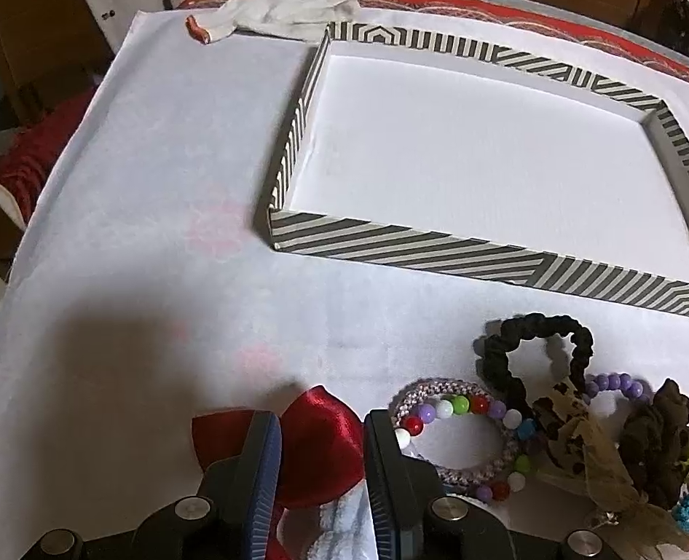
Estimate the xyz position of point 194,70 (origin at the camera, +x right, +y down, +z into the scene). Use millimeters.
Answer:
(-134, -194, 361)

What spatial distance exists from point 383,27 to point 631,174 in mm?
244

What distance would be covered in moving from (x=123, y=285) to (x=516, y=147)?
0.958ft

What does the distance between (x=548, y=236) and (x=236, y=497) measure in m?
0.259

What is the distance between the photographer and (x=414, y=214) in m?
0.274

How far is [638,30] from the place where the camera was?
786mm

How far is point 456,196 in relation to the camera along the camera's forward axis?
284 millimetres

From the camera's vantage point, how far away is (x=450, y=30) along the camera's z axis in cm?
42.4

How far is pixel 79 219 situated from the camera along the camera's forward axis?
266 mm

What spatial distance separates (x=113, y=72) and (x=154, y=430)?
36.5cm

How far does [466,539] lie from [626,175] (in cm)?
35.5

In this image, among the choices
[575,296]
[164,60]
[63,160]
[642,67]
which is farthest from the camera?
[642,67]

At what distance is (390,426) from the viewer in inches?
4.27

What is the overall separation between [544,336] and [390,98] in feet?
0.712

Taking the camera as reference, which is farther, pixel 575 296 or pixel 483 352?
pixel 575 296

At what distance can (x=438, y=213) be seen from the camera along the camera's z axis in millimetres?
276

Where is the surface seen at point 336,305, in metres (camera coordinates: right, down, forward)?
(-0.004, 0.014, 0.239)

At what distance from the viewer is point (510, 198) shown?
0.287 metres

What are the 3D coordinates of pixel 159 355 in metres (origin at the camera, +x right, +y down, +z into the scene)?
(-0.097, 0.039, 0.218)

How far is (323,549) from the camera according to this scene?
14.6 cm

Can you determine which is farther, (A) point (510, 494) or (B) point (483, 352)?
(B) point (483, 352)

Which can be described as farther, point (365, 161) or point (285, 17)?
point (285, 17)

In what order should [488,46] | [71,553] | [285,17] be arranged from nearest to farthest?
[71,553], [488,46], [285,17]
